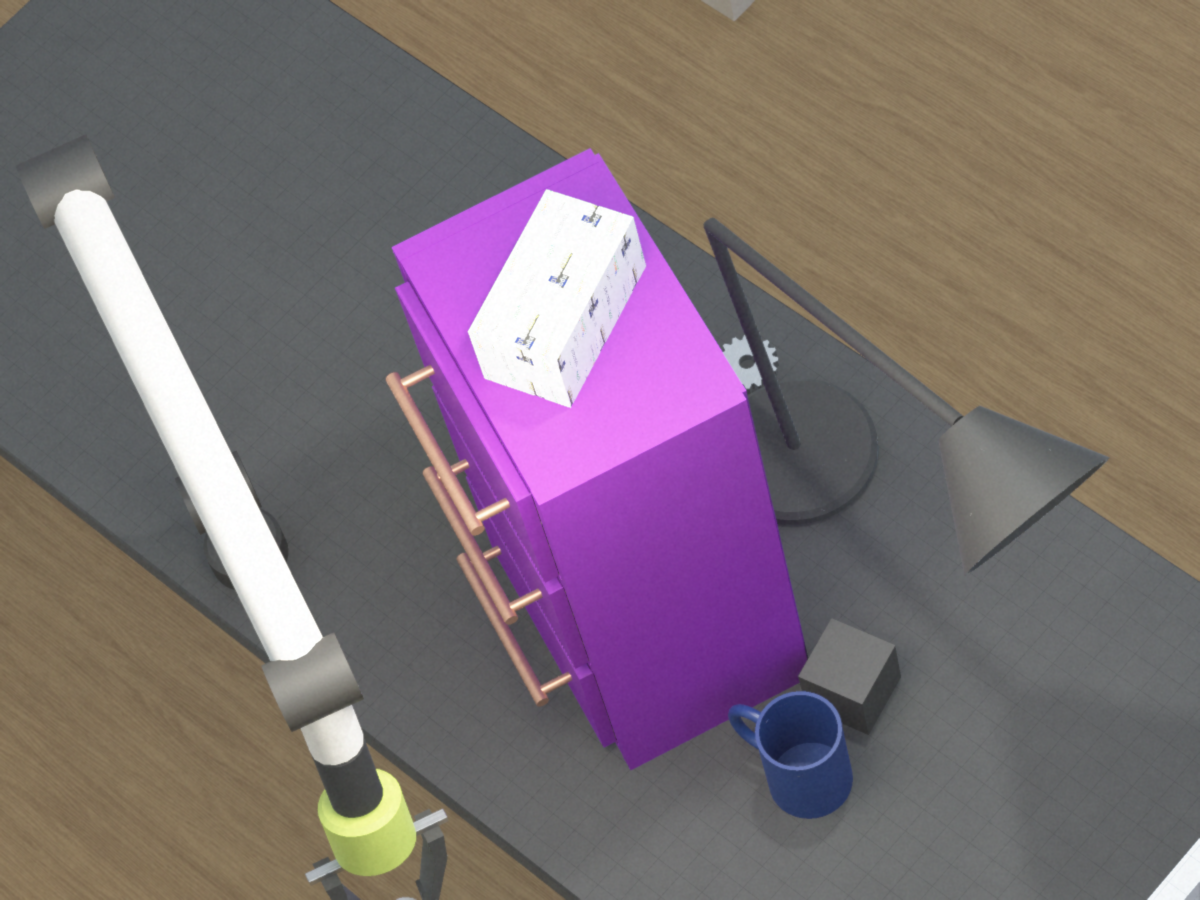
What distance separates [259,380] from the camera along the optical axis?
10.877ft

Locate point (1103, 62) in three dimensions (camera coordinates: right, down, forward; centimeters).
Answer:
(59.8, -46.0, 441.8)

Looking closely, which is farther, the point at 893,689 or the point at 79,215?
the point at 893,689

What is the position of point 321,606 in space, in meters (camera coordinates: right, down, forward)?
(-0.239, 0.134, 3.191)

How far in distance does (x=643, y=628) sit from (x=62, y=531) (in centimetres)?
156.9

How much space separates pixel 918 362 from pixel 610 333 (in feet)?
5.086

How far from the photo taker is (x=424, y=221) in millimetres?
3374

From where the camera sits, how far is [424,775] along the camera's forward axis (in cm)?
309.6

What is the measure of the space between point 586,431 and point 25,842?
1612 millimetres

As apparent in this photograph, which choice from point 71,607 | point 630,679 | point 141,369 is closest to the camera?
point 141,369

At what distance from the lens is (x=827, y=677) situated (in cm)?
301.8

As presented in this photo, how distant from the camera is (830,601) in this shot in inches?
122.77

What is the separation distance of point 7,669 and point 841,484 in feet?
4.632

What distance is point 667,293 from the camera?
9.032ft

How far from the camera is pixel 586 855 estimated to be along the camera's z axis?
303.7 cm

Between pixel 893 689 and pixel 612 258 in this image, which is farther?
pixel 893 689

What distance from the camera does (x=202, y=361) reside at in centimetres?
333.5
